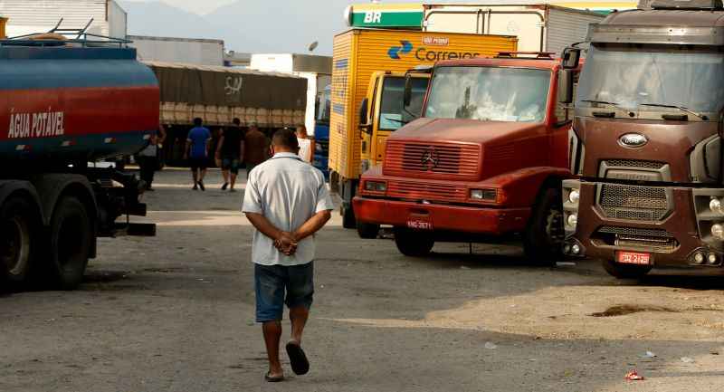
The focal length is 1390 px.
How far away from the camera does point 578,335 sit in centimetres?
1272

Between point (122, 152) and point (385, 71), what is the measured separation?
6454mm

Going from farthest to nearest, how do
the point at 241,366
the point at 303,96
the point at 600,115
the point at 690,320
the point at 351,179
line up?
the point at 303,96
the point at 351,179
the point at 600,115
the point at 690,320
the point at 241,366

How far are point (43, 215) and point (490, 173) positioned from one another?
605 cm

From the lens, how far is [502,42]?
77.2 ft

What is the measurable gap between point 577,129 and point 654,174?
1214mm

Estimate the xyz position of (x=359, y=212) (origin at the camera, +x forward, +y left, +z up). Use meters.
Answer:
(19.44, 0.03, -0.23)

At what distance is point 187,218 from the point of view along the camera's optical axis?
2658cm

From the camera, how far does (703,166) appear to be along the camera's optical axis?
1600 cm

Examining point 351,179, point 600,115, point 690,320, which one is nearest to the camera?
point 690,320

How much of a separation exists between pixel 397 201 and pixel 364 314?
204 inches

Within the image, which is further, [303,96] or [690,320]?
[303,96]

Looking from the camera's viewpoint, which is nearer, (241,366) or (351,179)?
(241,366)

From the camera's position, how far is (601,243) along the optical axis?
16875 millimetres

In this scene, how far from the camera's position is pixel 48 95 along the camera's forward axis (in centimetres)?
1512

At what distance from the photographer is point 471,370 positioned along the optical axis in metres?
10.6

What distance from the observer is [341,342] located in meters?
11.9

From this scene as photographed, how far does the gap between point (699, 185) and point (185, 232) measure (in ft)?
33.6

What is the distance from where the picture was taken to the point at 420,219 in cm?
1856

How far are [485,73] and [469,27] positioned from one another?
19.4 feet

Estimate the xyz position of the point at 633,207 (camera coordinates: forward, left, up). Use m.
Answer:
(16.55, -3.22, -0.14)

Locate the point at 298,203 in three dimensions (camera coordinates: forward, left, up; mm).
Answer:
(9898, 453, -51)

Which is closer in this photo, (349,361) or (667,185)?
(349,361)
